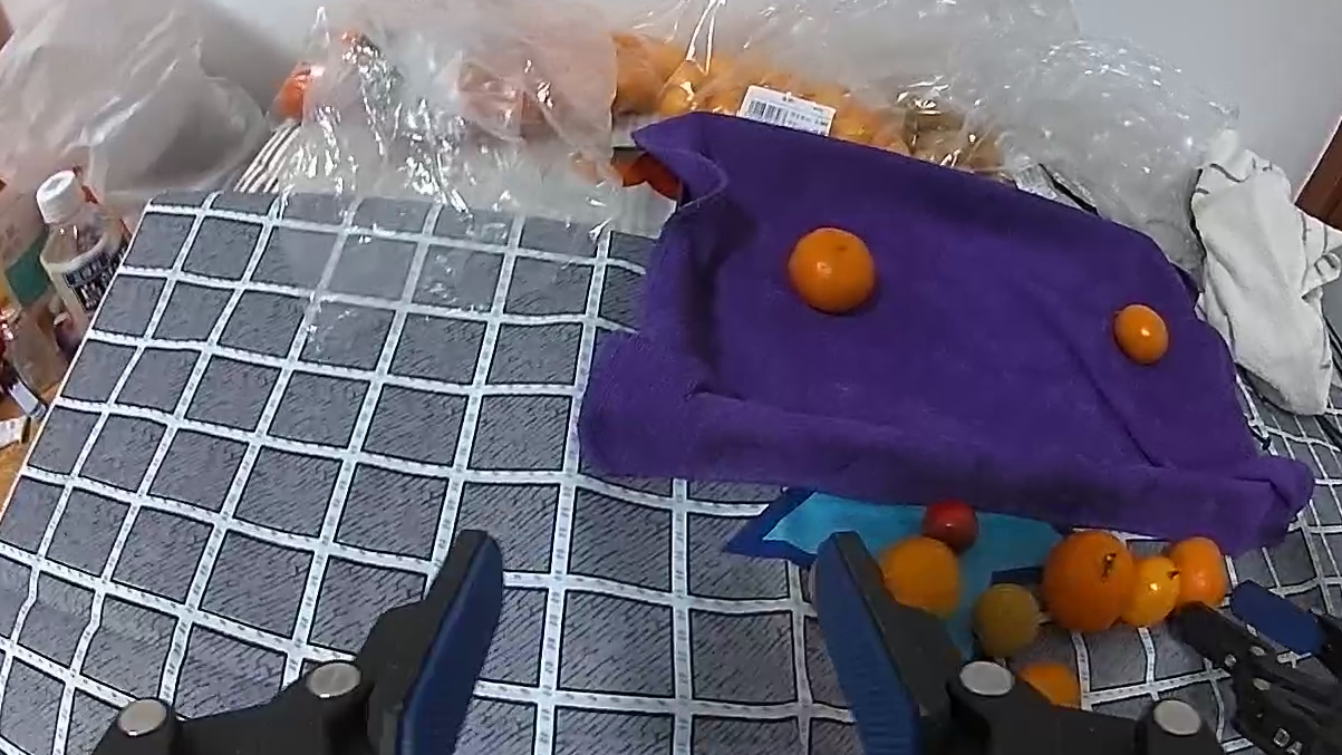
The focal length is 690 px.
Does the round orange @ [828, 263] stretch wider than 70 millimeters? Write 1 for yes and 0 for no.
0

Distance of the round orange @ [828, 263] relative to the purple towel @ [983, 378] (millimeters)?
97 millimeters

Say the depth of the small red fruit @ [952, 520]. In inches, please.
9.5 inches

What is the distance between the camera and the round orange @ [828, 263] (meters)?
0.306 meters

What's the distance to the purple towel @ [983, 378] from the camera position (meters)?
0.312 meters

